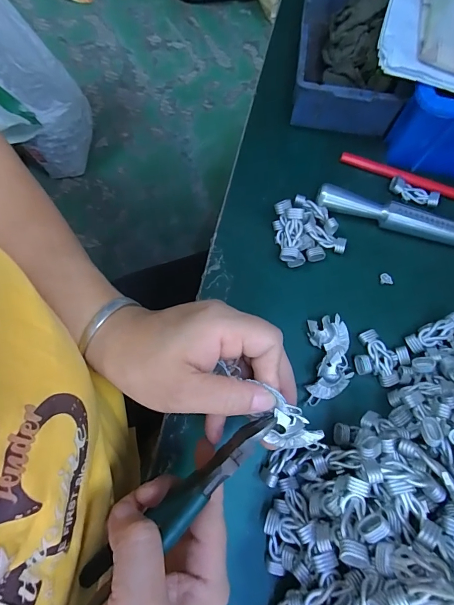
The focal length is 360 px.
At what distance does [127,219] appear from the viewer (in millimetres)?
1124

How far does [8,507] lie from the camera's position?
0.146 meters

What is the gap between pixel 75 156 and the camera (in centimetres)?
109.5

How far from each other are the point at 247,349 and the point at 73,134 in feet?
3.555

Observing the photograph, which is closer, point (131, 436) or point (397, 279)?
point (397, 279)

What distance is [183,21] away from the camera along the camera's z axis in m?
1.300

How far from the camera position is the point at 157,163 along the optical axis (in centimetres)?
116.9

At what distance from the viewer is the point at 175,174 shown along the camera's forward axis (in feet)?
3.776

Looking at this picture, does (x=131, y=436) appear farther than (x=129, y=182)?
No

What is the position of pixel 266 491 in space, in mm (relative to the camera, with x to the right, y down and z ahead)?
(29, 141, 269)

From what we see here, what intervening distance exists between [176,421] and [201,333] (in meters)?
0.116

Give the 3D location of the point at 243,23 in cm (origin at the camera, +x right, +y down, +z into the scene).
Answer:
(5.9, -99.0, 128.3)

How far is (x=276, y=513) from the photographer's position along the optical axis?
0.827 feet

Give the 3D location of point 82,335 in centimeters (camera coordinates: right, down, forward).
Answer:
(-8.4, 1.9, 20.9)

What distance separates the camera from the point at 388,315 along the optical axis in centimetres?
30.8

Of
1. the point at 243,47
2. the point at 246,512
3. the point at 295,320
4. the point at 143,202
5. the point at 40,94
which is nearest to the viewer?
the point at 246,512

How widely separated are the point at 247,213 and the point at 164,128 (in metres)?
1.031

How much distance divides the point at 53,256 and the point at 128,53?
139.1 cm

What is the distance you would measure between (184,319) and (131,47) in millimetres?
1468

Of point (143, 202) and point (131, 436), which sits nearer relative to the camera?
point (131, 436)

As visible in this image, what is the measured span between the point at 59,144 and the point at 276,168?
36.81 inches

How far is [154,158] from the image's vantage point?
1176mm

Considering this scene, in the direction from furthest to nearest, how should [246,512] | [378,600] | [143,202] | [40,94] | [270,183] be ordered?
[143,202] > [40,94] > [270,183] > [246,512] > [378,600]
